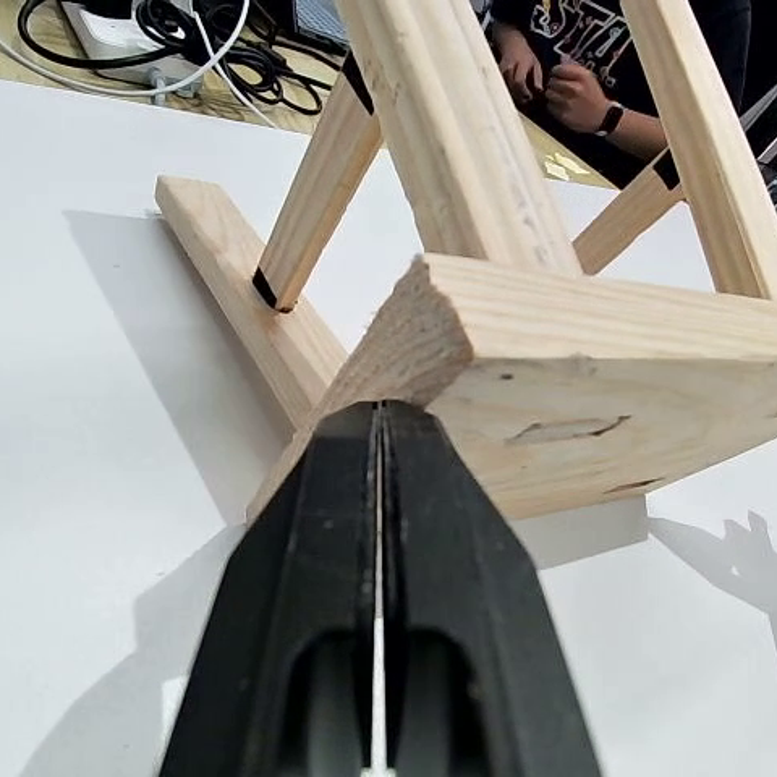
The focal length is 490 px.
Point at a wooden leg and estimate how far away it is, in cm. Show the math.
Pixel: (646, 201)
Edge pixels: (615, 199), (644, 232)
Size in pixels = sqrt((644 - 615)^2 + (232 - 199)^2) = 44 px
True size ≈ 2.0 cm
Depth = focal length * true size / size in pixels = 490 * 2.0 / 44 = 22.3 cm
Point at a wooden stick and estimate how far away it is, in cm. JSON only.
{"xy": [750, 258], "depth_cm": 17.2}
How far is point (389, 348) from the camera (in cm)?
10.4
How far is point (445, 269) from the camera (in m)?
0.092
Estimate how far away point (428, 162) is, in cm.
12.2
